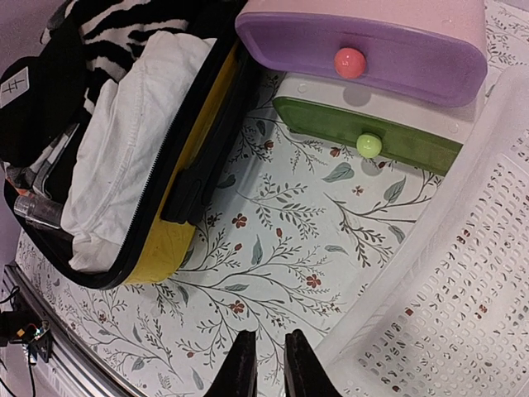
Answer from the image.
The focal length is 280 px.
To line the gripper up with the black cap @ (43, 88), it needs to move 26.4 cm to the left.
The approach depth from the fingertips to the black cap @ (43, 88) is about 21.4 cm.
